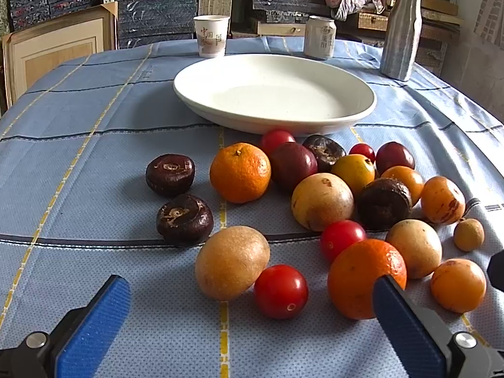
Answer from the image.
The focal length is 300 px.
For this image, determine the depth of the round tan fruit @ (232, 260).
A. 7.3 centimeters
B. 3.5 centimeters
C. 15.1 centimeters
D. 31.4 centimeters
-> C. 15.1 centimeters
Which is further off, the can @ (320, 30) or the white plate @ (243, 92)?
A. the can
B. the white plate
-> A. the can
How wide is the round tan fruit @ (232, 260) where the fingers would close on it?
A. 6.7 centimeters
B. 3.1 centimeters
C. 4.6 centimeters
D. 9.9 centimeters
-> C. 4.6 centimeters
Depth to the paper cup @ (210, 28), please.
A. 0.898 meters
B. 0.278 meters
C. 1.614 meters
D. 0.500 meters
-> D. 0.500 meters
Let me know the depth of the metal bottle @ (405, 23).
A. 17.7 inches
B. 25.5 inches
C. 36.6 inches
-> A. 17.7 inches
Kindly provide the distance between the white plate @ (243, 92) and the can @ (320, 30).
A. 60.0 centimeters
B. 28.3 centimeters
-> B. 28.3 centimeters
